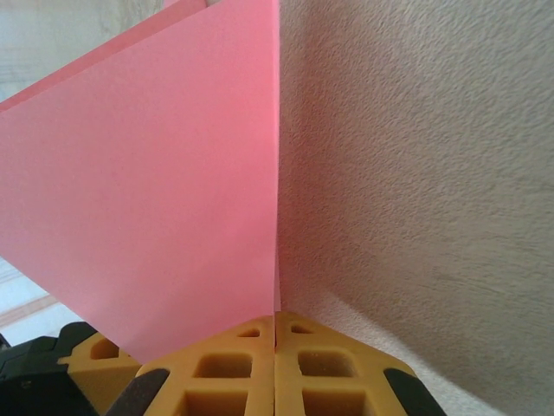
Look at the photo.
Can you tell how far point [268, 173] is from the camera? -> roughly 9.8 cm
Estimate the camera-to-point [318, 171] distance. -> roughly 9.1 cm
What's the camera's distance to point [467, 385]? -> roughly 7.8 cm
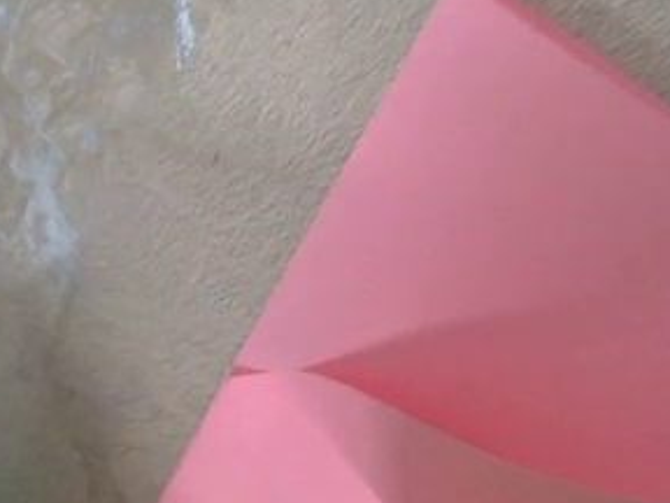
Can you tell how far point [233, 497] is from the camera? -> roughly 12.9 cm
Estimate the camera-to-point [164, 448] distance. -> roughly 13.7 cm
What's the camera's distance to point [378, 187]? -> roughly 10.4 cm
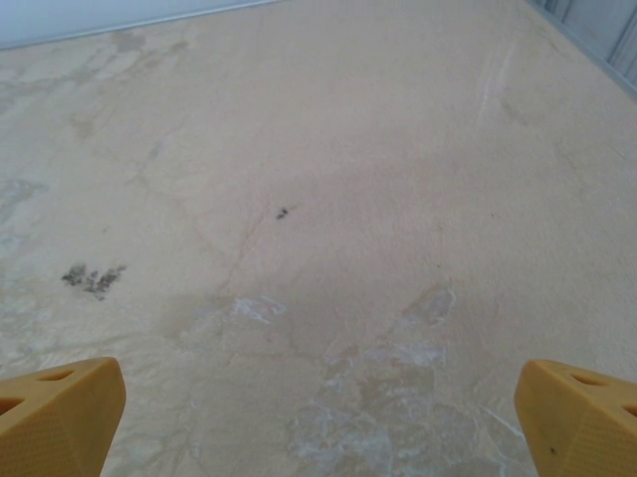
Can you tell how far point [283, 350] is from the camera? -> roughly 16.3 cm
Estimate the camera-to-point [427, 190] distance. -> roughly 20.8 cm
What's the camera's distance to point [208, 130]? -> roughly 25.4 cm
